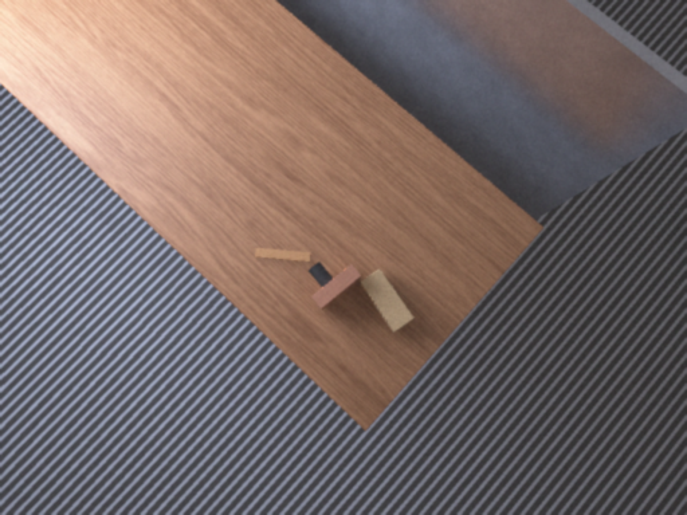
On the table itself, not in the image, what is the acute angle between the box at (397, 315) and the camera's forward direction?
35°
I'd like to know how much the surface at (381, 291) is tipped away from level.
0°
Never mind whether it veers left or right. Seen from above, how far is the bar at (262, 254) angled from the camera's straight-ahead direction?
85°
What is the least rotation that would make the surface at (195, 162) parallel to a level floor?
0°
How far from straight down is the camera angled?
9°
